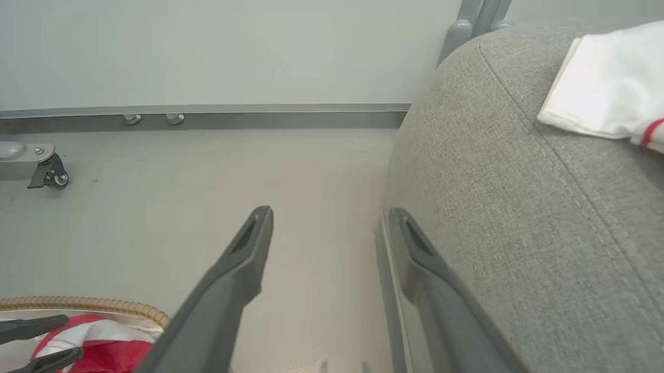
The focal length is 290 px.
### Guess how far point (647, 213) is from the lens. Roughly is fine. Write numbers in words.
twelve centimetres

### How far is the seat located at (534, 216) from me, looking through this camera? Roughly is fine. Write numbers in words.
fifteen centimetres

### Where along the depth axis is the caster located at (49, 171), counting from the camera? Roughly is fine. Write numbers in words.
forty-nine centimetres

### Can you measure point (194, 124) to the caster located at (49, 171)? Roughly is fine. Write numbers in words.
twenty-eight centimetres

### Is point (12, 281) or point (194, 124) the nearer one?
point (12, 281)

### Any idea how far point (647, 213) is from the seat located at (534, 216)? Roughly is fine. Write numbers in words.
four centimetres

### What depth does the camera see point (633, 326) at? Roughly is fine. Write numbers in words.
eleven centimetres

